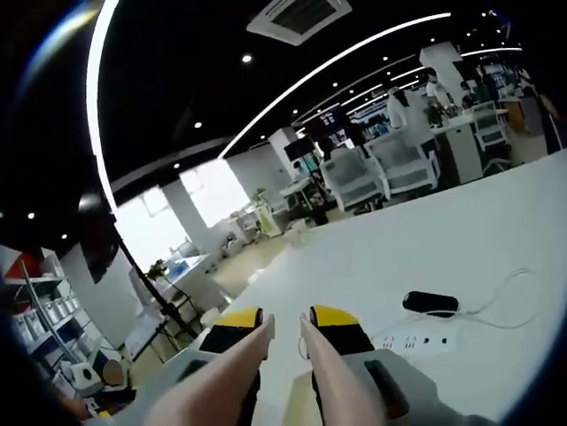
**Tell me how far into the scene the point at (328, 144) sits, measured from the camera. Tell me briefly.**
The estimated depth of the point at (328, 144) from the camera is 71.2 inches.

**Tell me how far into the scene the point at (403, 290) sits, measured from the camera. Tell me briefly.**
The estimated depth of the point at (403, 290) from the camera is 12.9 inches.

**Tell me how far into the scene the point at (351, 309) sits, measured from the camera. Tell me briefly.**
The estimated depth of the point at (351, 309) from the camera is 14.7 inches.

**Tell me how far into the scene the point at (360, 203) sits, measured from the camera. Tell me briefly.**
The estimated depth of the point at (360, 203) from the camera is 67.7 inches.

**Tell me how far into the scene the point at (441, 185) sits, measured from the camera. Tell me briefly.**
The estimated depth of the point at (441, 185) from the camera is 45.9 inches.

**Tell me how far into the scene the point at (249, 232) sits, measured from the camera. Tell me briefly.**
The estimated depth of the point at (249, 232) from the camera is 178.4 inches.

